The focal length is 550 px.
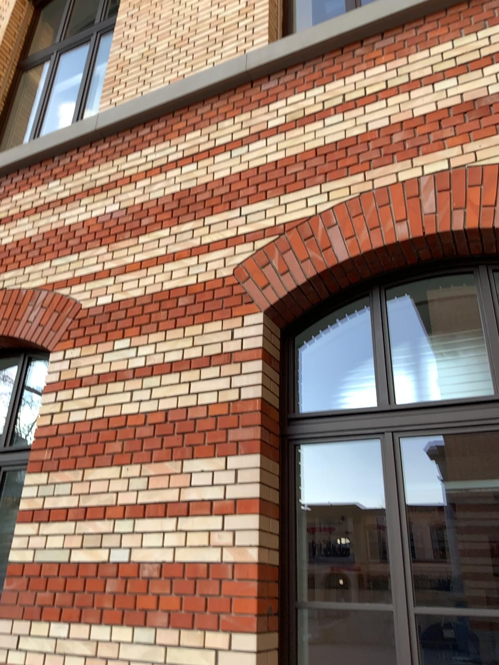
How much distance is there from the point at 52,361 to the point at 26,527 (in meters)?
1.03

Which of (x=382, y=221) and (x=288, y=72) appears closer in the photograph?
(x=382, y=221)

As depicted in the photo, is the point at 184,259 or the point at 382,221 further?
the point at 184,259

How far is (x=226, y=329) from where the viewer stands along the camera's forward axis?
121 inches

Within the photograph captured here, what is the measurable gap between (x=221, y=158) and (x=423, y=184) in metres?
1.40

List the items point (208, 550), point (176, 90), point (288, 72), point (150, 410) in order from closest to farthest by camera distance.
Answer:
point (208, 550) < point (150, 410) < point (288, 72) < point (176, 90)

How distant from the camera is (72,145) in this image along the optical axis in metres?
4.57

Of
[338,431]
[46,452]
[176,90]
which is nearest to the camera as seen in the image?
[338,431]

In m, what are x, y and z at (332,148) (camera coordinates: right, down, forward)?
(0.50, -1.06, 3.29)

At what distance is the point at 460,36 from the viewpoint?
3.18 meters

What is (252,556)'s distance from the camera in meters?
2.52

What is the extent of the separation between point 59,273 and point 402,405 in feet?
8.38

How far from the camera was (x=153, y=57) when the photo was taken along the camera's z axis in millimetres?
4523

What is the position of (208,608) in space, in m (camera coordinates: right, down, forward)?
(-0.18, 1.28, 2.49)

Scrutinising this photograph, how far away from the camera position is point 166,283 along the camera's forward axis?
344 cm

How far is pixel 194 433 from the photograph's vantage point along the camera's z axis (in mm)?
2893

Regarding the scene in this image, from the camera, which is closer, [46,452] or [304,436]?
[304,436]

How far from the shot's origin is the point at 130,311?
348cm

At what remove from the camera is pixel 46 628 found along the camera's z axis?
2795mm

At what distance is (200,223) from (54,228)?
53.3 inches

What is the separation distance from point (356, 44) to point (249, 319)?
1981 mm

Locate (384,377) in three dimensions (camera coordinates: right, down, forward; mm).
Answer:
(721, 271, 2918)

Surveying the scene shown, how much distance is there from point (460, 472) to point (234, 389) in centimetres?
186
